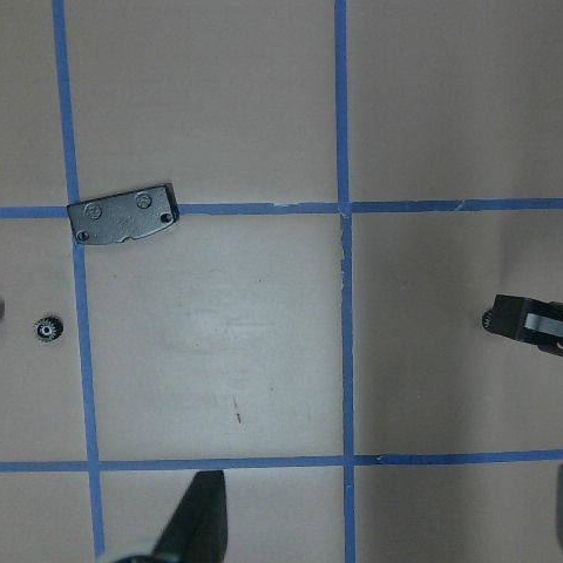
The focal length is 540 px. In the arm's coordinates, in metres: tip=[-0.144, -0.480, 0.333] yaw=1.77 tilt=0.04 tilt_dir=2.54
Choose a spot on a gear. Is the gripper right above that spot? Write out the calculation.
Gear: at (49, 327)
Spot straight below the gripper: (352, 313)
Error right in the image: about -0.272 m
Error up in the image: about -0.005 m
Image right, in the arm's axes = (cos(yaw), sin(yaw)) = (cos(1.77), sin(1.77)) = (-0.198, 0.980)
Image up, in the arm's axes = (-sin(yaw), cos(yaw)) = (-0.980, -0.198)
Move = error right * image right + error up * image up = -0.272 * (-0.198, 0.980) + (-0.005) * (-0.980, -0.198) = (0.059, -0.266) m
Target = tip + move = (-0.144, -0.480) + (0.059, -0.266) = (-0.085, -0.746) m
Length of the move = sqrt(0.059^2 + (-0.266)^2) = 0.272 m
Lined up (within 0.02 m)? 0.272 >= 0.02, so no
